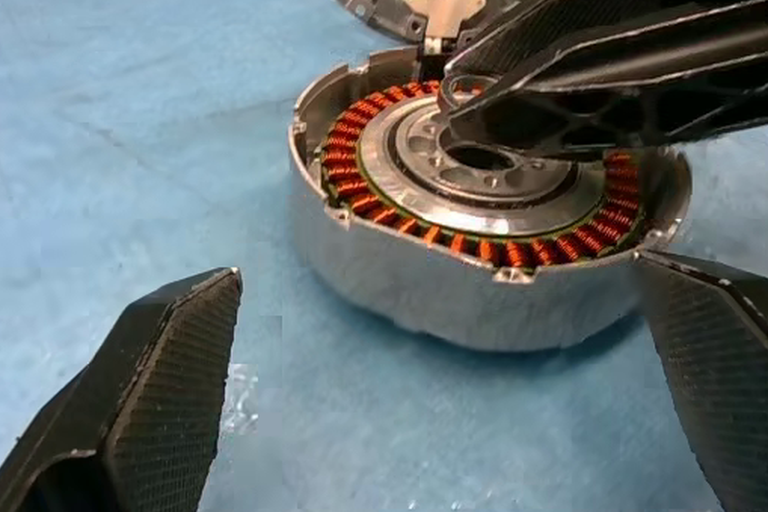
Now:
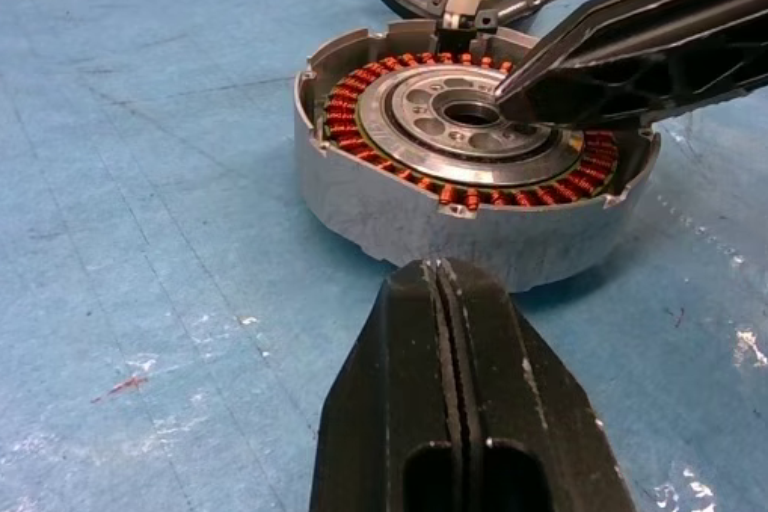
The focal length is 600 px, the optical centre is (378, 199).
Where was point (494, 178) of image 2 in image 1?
[526, 224]
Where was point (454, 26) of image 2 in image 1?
[437, 50]
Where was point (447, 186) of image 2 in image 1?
[481, 242]
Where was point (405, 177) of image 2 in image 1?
[434, 239]
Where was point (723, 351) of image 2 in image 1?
out of view
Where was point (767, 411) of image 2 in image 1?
out of view
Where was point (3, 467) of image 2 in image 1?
out of view
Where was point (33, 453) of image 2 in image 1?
out of view
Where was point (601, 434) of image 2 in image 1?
on the gripper
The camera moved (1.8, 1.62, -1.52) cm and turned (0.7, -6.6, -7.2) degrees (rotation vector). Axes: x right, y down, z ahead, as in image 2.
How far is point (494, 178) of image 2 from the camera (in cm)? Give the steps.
Match in image 1: (526, 224)
Lens distortion: small
Without the rotation = (526, 224) rotated by (-0.7, 6.6, 7.2) degrees = (597, 256)
Disparity in x = 597 - 494 = 103 px
Pixels from centre = 597 - 378 = 219 px
Depth = (focal length × move right - pixels from centre × move ahead) / disparity = (600 × 1.8 - 219 × (-1.52)) / 103 = (1080 - (-332.88)) / 103 = 1412.88 / 103 = 13.7 cm
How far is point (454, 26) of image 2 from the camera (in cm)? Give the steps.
Match in image 1: (437, 50)
Lens distortion: small
Without the rotation = (437, 50) rotated by (-0.7, 6.6, 7.2) degrees = (526, 68)
Disparity in x = 526 - 454 = 72 px
Pixels from centre = 526 - 378 = 148 px
Depth = (focal length × move right - pixels from centre × move ahead) / disparity = (600 × 1.8 - 148 × (-1.52)) / 72 = (1080 - (-224.96)) / 72 = 1304.96 / 72 = 18.1 cm
